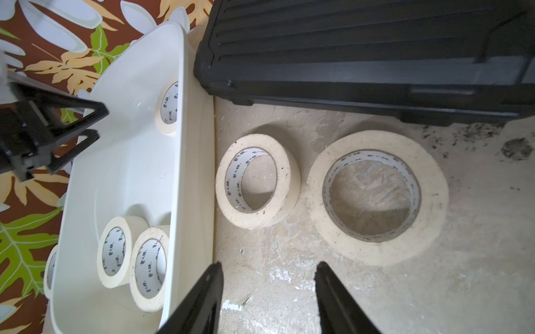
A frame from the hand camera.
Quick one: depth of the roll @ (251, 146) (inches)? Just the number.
9.9

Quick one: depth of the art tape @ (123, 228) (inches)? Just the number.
13.8

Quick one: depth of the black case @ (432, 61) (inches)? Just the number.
5.4

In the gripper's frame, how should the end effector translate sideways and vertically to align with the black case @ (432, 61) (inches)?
right by 4.7 and up by 3.6

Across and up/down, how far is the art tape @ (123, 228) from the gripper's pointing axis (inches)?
left by 10.6 and down by 6.5

